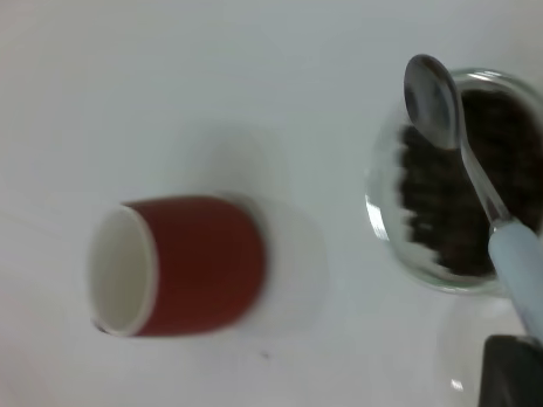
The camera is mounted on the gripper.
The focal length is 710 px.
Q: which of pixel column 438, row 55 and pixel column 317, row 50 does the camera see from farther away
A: Measured from the camera, the farther of pixel column 438, row 55 and pixel column 317, row 50 is pixel column 317, row 50.
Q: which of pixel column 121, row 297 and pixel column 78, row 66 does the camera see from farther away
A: Measured from the camera, the farther of pixel column 121, row 297 and pixel column 78, row 66 is pixel column 78, row 66.
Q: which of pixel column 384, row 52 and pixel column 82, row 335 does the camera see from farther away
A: Measured from the camera, the farther of pixel column 384, row 52 and pixel column 82, row 335 is pixel column 82, row 335.
